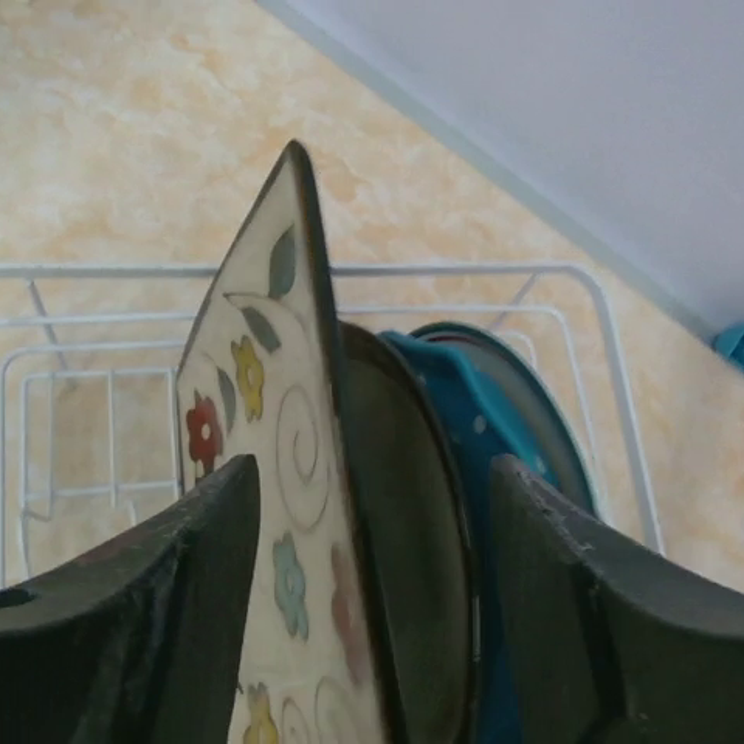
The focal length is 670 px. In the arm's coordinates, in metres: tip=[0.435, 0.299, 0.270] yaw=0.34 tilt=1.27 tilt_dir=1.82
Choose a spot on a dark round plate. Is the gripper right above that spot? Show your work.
Dark round plate: at (411, 479)
Spot straight below the gripper: (250, 574)
Error right in the image: about 0.029 m
Error up in the image: about 0.014 m
Image right, in the arm's axes = (cos(yaw), sin(yaw)) = (cos(0.34), sin(0.34)) = (0.943, 0.333)
Image up, in the arm's axes = (-sin(yaw), cos(yaw)) = (-0.333, 0.943)
Move = error right * image right + error up * image up = 0.029 * (0.943, 0.333) + 0.014 * (-0.333, 0.943) = (0.023, 0.023) m
New position = tip + move = (0.435, 0.299) + (0.023, 0.023) = (0.458, 0.322) m
Distance to move = sqrt(0.023^2 + 0.023^2) = 0.033 m
Lined up (within 0.02 m)? 0.033 >= 0.02, so no
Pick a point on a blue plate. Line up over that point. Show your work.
Blue plate: at (504, 427)
Spot straight below the gripper: (250, 574)
Error right in the image: about 0.063 m
Error up in the image: about 0.034 m
Image right, in the arm's axes = (cos(yaw), sin(yaw)) = (cos(0.34), sin(0.34)) = (0.943, 0.333)
Image up, in the arm's axes = (-sin(yaw), cos(yaw)) = (-0.333, 0.943)
Move = error right * image right + error up * image up = 0.063 * (0.943, 0.333) + 0.034 * (-0.333, 0.943) = (0.048, 0.053) m
New position = tip + move = (0.435, 0.299) + (0.048, 0.053) = (0.483, 0.352) m
Distance to move = sqrt(0.048^2 + 0.053^2) = 0.072 m
Lined up before moving (within 0.02 m)? 0.072 >= 0.02, so no
